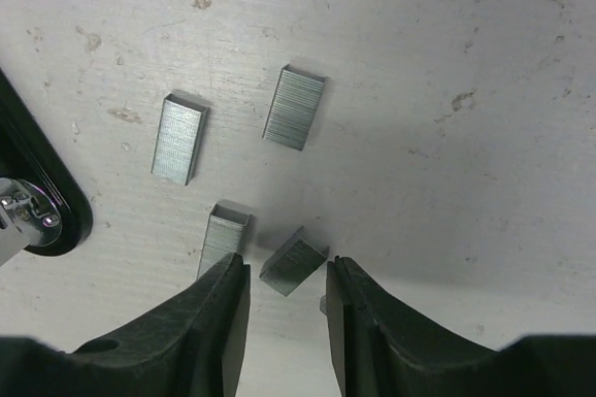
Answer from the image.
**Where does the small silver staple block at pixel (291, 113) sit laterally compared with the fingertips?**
Right 0.2 cm.

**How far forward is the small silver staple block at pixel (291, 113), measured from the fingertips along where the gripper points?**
2.0 cm.

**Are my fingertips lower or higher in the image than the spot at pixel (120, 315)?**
Higher.

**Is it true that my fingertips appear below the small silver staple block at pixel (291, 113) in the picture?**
Yes.

